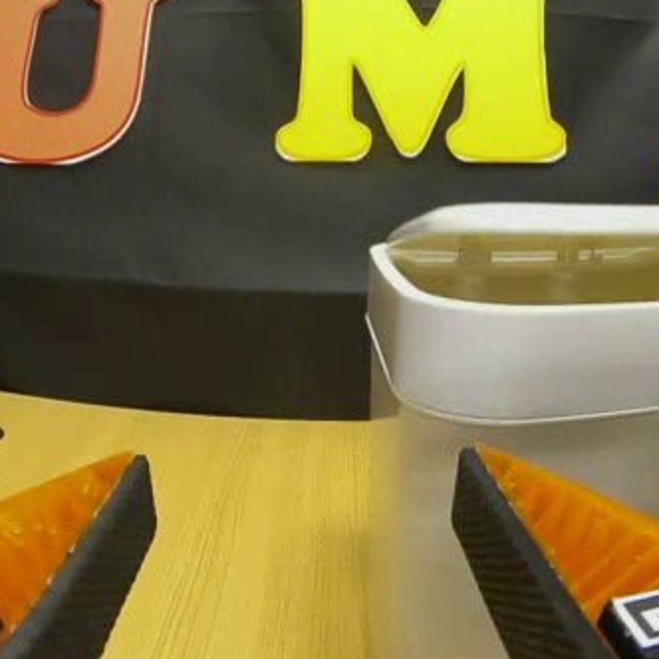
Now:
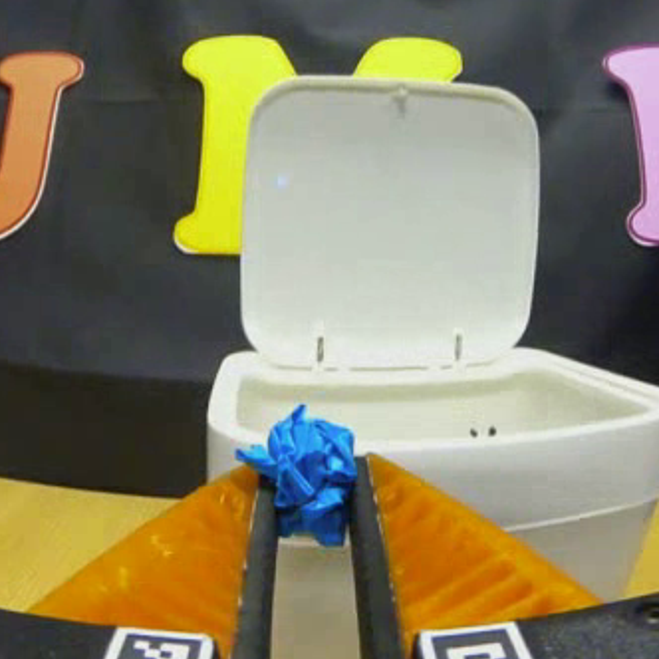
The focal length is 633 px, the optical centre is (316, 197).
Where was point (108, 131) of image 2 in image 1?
[203, 43]
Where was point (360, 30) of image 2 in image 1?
out of view
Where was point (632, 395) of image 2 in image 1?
out of view
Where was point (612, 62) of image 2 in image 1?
out of view
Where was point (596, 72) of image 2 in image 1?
out of view
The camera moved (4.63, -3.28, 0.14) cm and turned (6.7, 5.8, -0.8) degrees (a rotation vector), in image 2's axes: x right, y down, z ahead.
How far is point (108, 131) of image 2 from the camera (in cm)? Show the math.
Same point in image 1: (203, 43)
Lens distortion: too large to triangulate
Depth: about 73.2 cm
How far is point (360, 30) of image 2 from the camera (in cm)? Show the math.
Same point in image 1: out of view, so can't triangulate
Depth: about 76.7 cm
